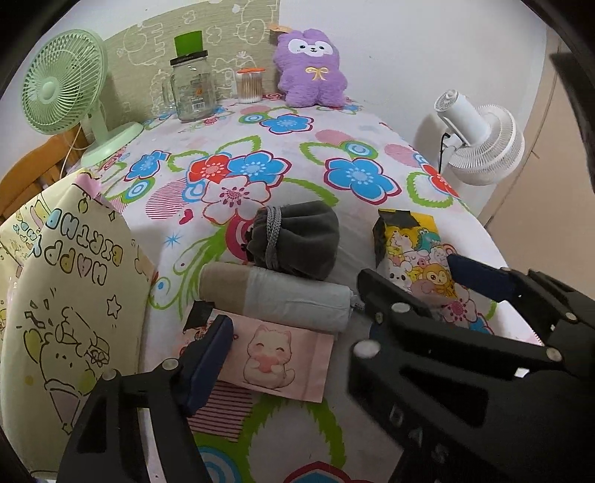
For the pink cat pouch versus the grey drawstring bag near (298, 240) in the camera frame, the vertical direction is down.
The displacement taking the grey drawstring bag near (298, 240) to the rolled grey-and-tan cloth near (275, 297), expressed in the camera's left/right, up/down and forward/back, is 13mm to the left, 32mm down and 3mm forward.
